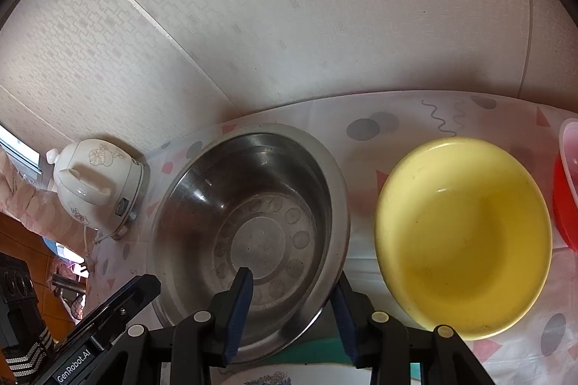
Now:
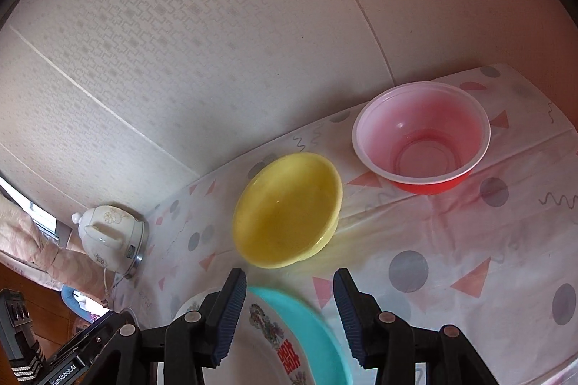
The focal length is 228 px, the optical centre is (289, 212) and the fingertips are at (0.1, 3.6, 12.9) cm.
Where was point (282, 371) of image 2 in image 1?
out of view
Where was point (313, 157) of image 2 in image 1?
[505, 157]
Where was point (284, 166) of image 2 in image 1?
[458, 154]
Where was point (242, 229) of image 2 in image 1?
[389, 226]
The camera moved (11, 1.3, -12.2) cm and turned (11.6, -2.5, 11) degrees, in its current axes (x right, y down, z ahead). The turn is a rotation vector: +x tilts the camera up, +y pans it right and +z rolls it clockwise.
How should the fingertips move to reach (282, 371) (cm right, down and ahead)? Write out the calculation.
Match in image 1: out of view, so can't triangulate
Depth by eye: about 13.2 cm
Right of the camera: about -0.5 cm
Down from the camera: about 11.1 cm
From the fingertips = (right, down, depth) - fingertips = (-0.5, 11.1, 13.2) - (0.1, 3.6, 12.9) = (-0.6, 7.5, 0.3) cm
Between the fingers? no
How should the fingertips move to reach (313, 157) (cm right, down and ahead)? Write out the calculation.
Match in image 1: (505, 157)
Lens distortion: too large to triangulate
Depth by eye: about 20.7 cm
Right of the camera = (x - centre x) * depth / focal length = (313 - 289) * 20.7 / 228 = 2.2 cm
Down from the camera = (y - centre y) * depth / focal length = (157 - 212) * 20.7 / 228 = -5.0 cm
From the fingertips = (right, down, depth) - fingertips = (2.2, -5.0, 20.7) - (0.1, 3.6, 12.9) = (2.1, -8.6, 7.8) cm
Between the fingers? no
